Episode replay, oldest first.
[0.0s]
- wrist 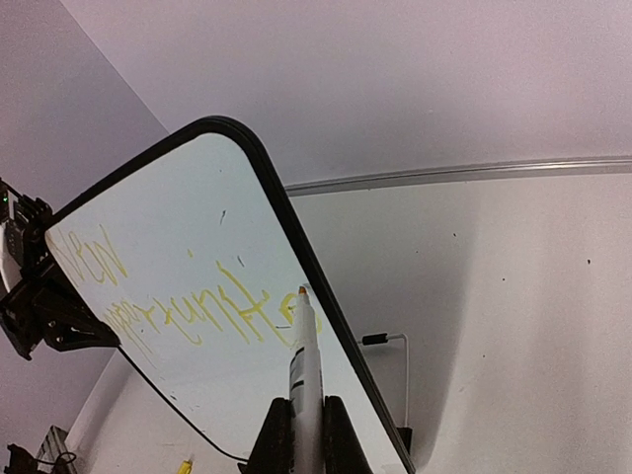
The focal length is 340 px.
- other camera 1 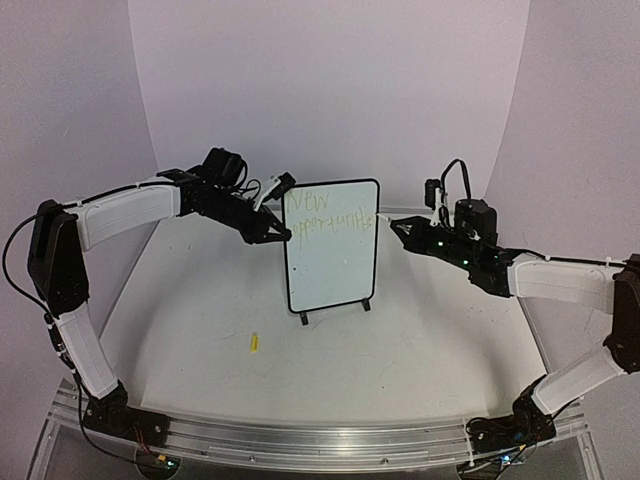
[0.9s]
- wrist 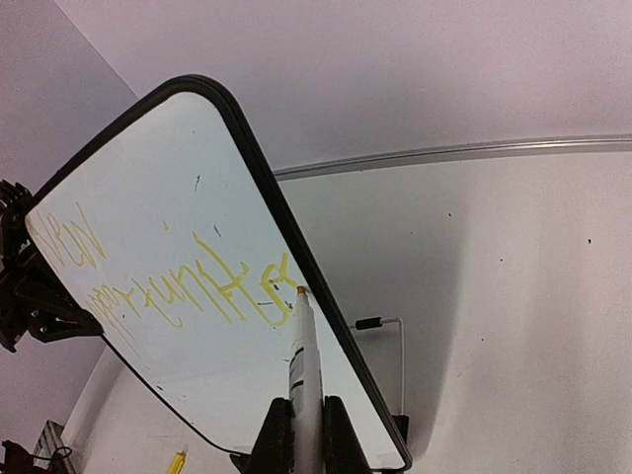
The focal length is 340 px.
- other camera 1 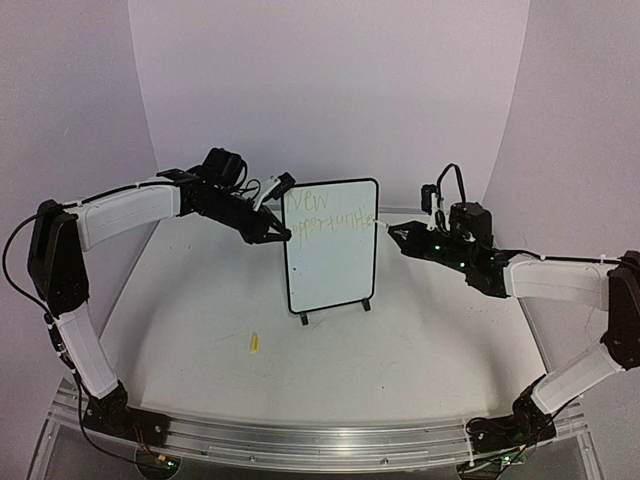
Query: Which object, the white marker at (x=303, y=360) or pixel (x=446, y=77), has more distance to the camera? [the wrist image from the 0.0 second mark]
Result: pixel (x=446, y=77)
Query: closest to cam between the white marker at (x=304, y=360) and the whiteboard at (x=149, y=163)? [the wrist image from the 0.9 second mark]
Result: the white marker
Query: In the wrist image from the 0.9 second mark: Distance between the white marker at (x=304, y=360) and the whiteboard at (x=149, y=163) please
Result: approx. 3.8 in
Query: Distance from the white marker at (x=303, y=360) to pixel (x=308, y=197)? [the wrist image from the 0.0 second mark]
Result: approx. 20.9 in
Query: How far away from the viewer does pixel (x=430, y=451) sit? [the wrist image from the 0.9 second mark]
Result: approx. 9.3 in
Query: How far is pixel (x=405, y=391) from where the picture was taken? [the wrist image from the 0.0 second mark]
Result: approx. 11.9 in
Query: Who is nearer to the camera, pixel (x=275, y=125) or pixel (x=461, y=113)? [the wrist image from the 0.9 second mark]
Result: pixel (x=461, y=113)
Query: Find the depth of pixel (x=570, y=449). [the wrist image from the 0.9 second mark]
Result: approx. 6.7 in
